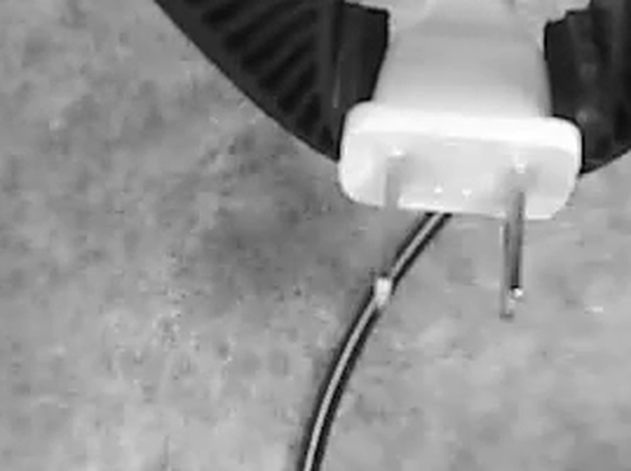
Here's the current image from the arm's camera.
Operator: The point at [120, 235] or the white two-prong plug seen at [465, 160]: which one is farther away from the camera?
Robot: The point at [120, 235]
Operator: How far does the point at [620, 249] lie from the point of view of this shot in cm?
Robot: 17.1 cm
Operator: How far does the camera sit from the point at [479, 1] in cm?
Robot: 12.8 cm
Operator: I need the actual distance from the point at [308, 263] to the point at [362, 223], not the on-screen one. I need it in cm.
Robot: 1.2 cm
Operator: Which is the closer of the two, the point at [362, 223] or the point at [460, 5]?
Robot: The point at [460, 5]
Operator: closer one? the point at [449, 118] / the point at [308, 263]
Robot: The point at [449, 118]
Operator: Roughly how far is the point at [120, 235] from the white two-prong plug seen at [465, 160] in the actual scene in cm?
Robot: 8.7 cm
